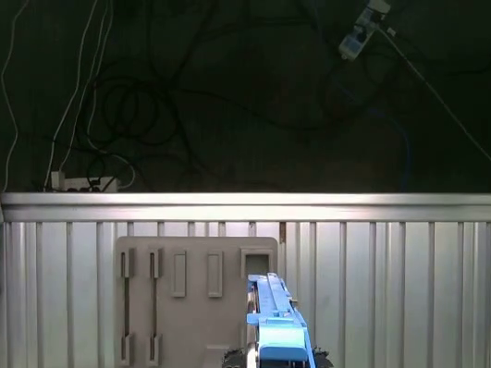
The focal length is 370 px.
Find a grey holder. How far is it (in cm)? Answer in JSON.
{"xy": [177, 315], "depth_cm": 46.9}
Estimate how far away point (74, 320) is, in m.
0.475
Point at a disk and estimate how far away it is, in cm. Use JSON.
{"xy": [272, 300], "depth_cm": 18.9}
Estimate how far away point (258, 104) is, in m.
1.292
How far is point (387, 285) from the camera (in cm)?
48.5
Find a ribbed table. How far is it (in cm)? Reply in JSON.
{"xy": [419, 305], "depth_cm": 48.6}
